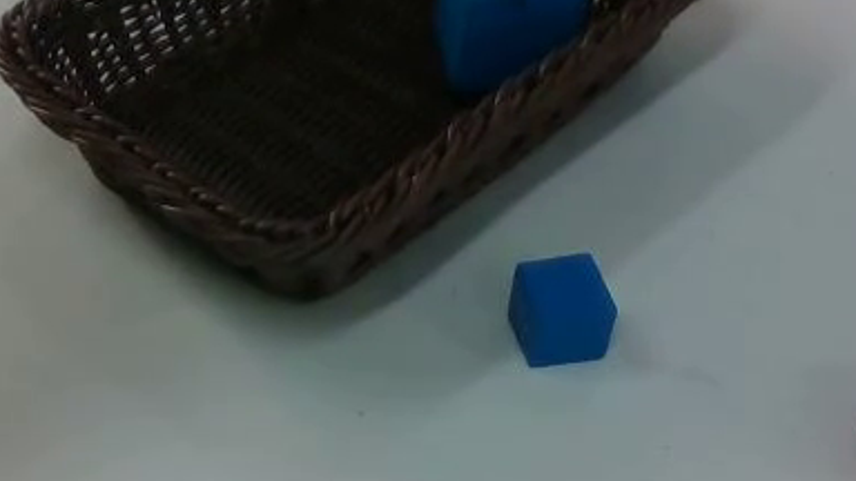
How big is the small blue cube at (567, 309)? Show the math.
Real size ≈ 3.9 cm
Edge pixels: (509, 318), (615, 302)
Apparent size = sqrt((615 - 509)^2 + (318 - 302)^2) = 107 px
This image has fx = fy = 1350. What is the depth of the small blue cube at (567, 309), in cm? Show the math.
Distance = focal length * real size / apparent size = 1350 * 3.9 / 107 = 49.2 cm
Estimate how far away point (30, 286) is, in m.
0.54
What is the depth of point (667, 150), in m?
0.57
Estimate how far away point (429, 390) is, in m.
0.50
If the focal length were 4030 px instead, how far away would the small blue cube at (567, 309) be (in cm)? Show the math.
Distance = focal length * real size / apparent size = 4030 * 3.9 / 107 = 146.9 cm
